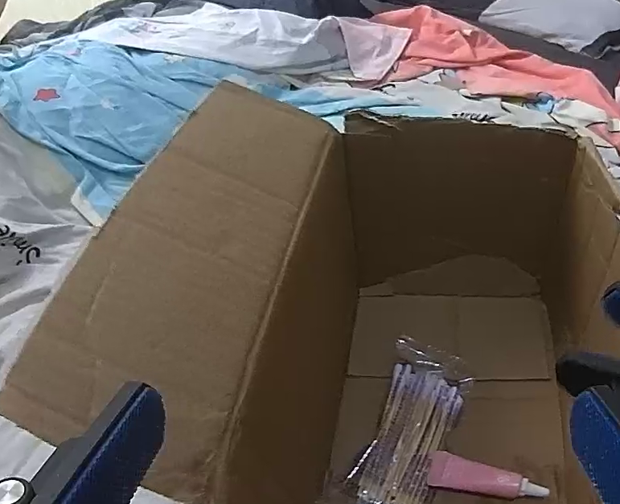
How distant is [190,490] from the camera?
144mm

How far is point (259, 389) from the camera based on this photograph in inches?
7.15

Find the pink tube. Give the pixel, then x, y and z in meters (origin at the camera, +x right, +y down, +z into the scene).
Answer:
[478, 478], at (0.097, 0.136, 0.261)

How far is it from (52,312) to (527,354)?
30.9 cm

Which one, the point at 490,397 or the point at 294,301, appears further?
the point at 490,397

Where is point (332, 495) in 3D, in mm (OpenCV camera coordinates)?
(11, 150, 280)

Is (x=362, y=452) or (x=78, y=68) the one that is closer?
(x=362, y=452)

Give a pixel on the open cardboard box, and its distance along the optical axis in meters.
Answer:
(256, 259), 0.213 meters

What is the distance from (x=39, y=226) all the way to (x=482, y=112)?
0.555 m

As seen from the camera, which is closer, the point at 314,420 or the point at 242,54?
the point at 314,420

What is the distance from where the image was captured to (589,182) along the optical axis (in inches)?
10.40

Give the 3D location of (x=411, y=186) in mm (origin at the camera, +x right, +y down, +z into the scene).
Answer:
(68, -45, 330)

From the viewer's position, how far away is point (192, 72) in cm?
64.9

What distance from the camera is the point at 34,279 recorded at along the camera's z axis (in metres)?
0.466

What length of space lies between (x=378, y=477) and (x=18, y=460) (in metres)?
0.278

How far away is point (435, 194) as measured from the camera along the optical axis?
331 millimetres

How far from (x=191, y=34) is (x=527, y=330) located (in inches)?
24.32

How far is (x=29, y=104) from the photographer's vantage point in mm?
551

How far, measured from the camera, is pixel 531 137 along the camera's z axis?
0.286 m
